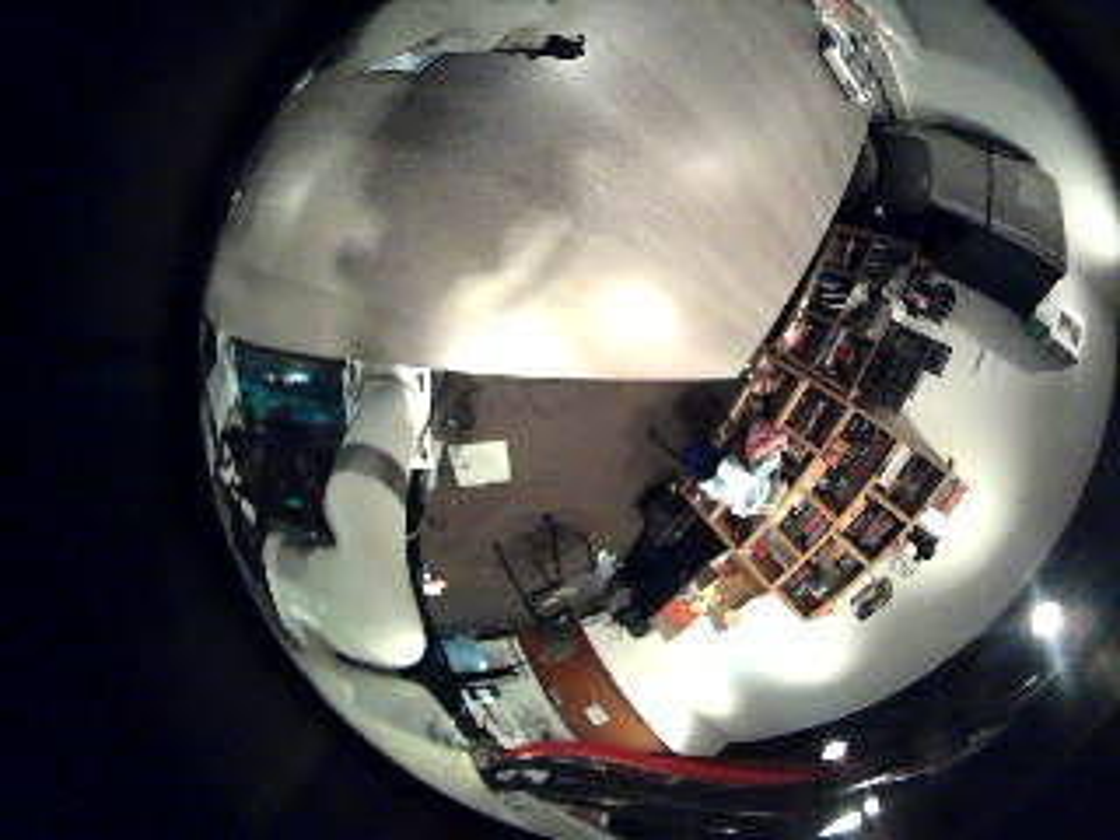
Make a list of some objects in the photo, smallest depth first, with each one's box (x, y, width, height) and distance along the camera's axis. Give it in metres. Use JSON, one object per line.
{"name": "wooden bookshelf", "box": [690, 228, 262, 392], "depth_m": 1.480}
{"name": "black office chair", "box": [494, 514, 101, 112], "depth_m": 1.718}

